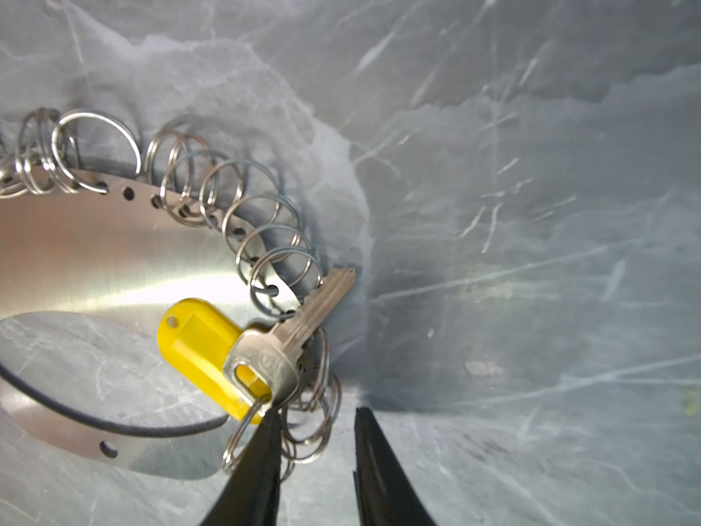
- The spot at x=420, y=242 is how far from the camera? (in cm)
- 8.9 cm
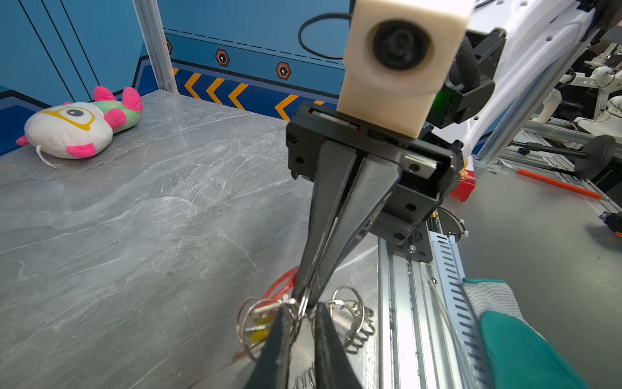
- The spot at x=336, y=131 is how far from the camera? (in cm)
- 12.8 cm
